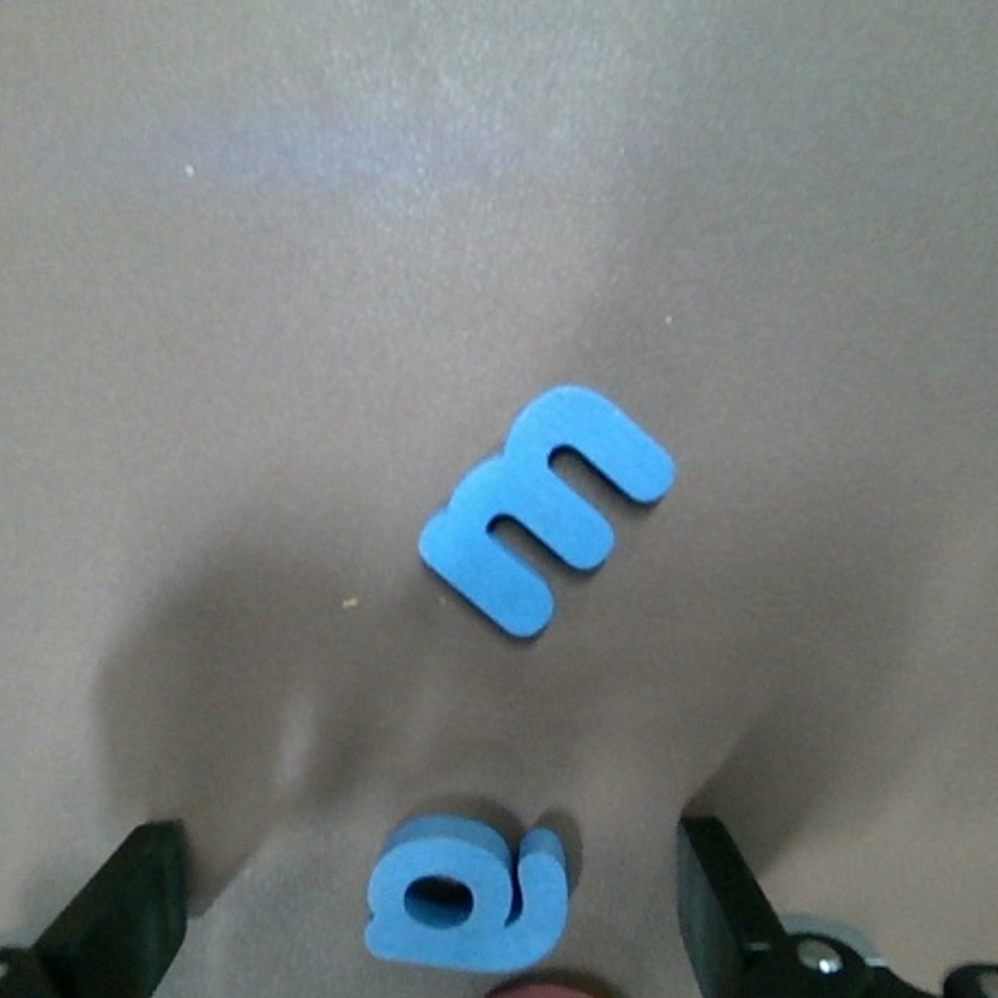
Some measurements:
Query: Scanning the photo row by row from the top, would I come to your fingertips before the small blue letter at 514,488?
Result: no
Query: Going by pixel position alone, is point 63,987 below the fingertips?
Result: yes
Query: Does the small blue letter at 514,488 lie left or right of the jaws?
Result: right
